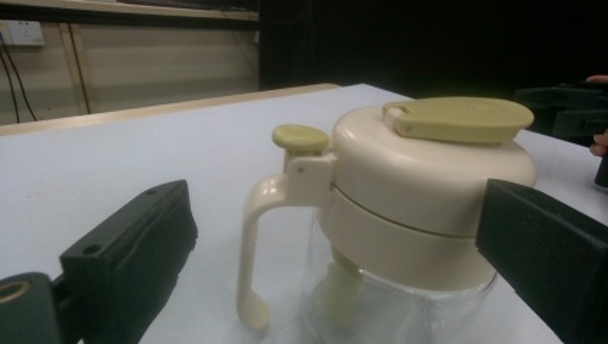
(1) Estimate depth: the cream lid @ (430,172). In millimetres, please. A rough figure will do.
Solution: 100 mm
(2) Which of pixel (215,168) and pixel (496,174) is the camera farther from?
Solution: pixel (215,168)
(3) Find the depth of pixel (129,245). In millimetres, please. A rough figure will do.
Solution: 63 mm
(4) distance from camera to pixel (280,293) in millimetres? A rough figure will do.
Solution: 194 mm
